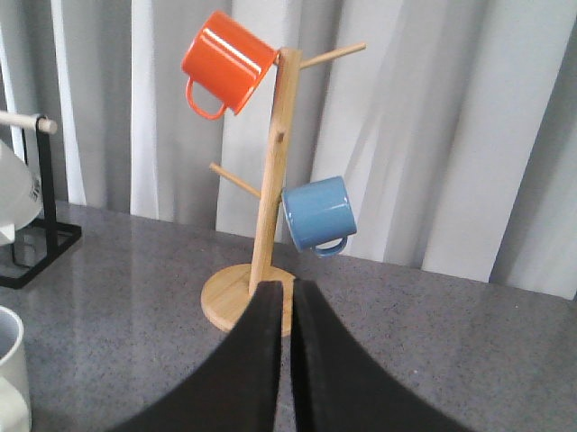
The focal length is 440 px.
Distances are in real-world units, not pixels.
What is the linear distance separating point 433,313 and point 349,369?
20.97 inches

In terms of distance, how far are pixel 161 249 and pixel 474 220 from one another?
0.431 m

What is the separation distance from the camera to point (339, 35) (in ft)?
1.823

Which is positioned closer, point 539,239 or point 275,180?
point 275,180

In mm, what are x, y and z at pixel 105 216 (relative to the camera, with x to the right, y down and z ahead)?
(-274, 16, 677)

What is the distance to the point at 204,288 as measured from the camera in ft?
1.740

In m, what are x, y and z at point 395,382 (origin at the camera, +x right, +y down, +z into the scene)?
(0.017, 0.028, 0.070)

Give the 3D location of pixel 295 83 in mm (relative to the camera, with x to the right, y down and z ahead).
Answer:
(9, -115, 417)

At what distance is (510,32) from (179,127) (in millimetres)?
437

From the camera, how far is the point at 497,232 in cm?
60.8

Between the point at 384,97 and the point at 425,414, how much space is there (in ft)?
1.748

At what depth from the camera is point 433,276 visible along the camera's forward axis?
64.4cm

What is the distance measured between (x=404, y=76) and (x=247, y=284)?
320mm

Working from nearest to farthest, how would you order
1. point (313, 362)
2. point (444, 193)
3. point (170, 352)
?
point (313, 362)
point (170, 352)
point (444, 193)

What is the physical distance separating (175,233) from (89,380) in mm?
279

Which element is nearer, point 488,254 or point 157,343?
point 157,343

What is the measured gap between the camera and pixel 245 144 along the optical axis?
0.628 metres

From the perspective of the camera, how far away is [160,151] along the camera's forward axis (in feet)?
2.112

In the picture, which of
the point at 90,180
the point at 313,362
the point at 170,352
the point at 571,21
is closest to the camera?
the point at 313,362

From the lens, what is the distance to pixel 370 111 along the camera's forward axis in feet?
1.857

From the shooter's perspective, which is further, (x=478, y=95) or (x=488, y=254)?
(x=488, y=254)

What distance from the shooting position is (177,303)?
20.31 inches

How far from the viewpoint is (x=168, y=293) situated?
0.531 metres
